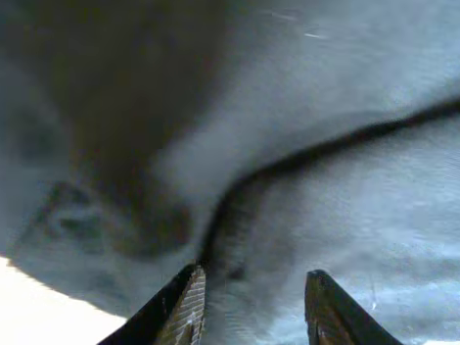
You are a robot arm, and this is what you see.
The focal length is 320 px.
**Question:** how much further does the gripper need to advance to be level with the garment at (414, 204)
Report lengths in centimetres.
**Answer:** 3.0 centimeters

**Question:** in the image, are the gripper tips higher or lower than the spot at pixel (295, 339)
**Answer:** Higher

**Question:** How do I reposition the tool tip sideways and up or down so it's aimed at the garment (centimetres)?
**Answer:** Right: 5.9 centimeters / up: 0.9 centimeters

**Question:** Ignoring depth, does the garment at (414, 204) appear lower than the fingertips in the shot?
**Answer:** No

